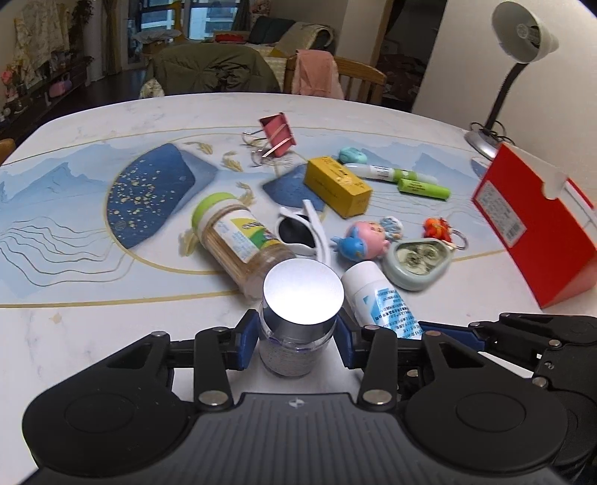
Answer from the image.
Input: Guess the length of the yellow box at pixel (337,186).
[A] 6 inches
[B] 3 inches
Output: [B]
Input: Please tell me the depth of the doll as seen from the camera.
[A] 3 inches
[B] 14 inches
[C] 6 inches
[D] 9 inches
Output: [D]
Input: How far away does the toothpick jar sit from the point where this was shot?
[A] 5 inches
[B] 7 inches
[C] 11 inches
Output: [B]
Input: How far off is the tube from whoever took this picture?
[A] 7 inches
[B] 4 inches
[C] 2 inches
Output: [A]
Input: From the camera, how far is the grey-green dispenser?
[A] 9 inches
[B] 5 inches
[C] 3 inches
Output: [A]
Input: farther from camera: the pink binder clip or the flat silver cap?
[A] the pink binder clip
[B] the flat silver cap
Output: [A]
